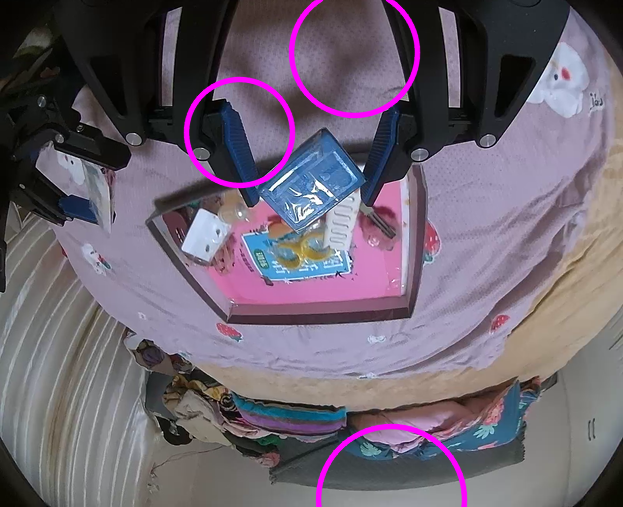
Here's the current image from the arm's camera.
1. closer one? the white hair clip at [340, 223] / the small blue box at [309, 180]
It's the small blue box.
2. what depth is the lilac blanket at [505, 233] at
Depth: 8.9 inches.
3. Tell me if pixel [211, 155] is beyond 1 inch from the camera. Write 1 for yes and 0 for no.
1
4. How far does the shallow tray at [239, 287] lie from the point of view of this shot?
That's 14.4 inches.
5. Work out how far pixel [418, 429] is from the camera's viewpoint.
About 34.2 inches.
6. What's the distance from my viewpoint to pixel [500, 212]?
8.3 inches from the camera.
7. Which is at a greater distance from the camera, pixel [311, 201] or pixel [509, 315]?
Pixel [509, 315] is further.
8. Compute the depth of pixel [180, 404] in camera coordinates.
The camera is 53.1 inches from pixel [180, 404].
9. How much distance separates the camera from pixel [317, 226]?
10.1 inches from the camera.
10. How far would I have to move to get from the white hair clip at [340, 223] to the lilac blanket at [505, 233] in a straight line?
Somewhere around 8.5 inches.
